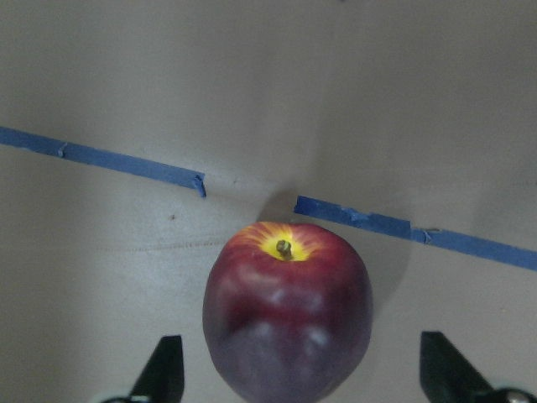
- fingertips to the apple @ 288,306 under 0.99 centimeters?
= No.
